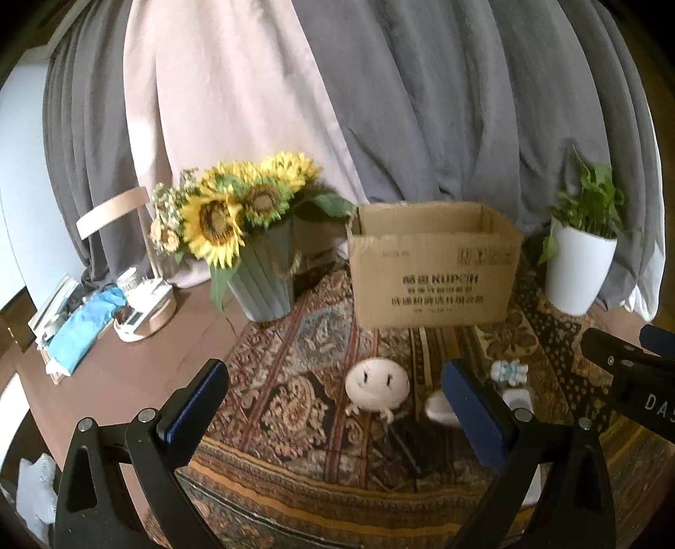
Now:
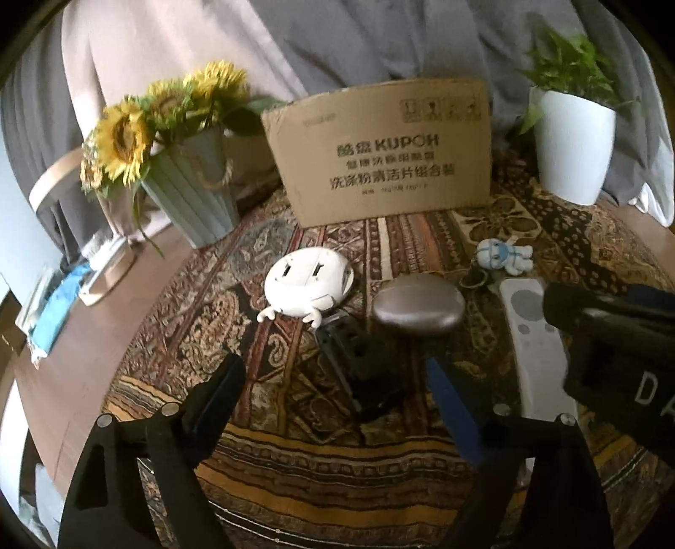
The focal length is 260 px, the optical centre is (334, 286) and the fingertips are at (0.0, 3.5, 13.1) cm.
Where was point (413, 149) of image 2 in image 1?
[458, 284]
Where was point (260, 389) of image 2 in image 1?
[347, 459]
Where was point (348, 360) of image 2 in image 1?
[415, 444]
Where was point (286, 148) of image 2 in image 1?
[364, 270]
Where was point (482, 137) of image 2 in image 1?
[510, 276]
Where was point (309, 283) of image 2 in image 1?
[385, 391]
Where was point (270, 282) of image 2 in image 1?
[352, 385]
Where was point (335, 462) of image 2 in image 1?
[399, 502]
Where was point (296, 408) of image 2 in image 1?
[374, 471]
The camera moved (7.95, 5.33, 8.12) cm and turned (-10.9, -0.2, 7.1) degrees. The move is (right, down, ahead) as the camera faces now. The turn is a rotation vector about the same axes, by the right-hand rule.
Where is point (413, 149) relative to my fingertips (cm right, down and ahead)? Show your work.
In image 1: (458, 284)
Lens distortion: too large to triangulate
Estimated depth: about 22.2 cm
Right of the camera: about 7.7 cm
Down from the camera: about -13.5 cm
From the fingertips = (right, down, depth) - fingertips = (7.7, -13.5, 22.2) - (0.0, 3.5, 13.1) = (7.7, -17.0, 9.1) cm
Would the fingertips close on that exact spot? no
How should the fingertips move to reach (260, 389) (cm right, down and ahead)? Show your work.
In image 1: (347, 459)
Lens distortion: too large to triangulate
Estimated depth: about 16.2 cm
Right of the camera: about -5.1 cm
Down from the camera: about 7.0 cm
From the fingertips = (right, down, depth) - fingertips = (-5.1, 7.0, 16.2) - (0.0, 3.5, 13.1) = (-5.1, 3.5, 3.1) cm
Would the fingertips close on that exact spot? no
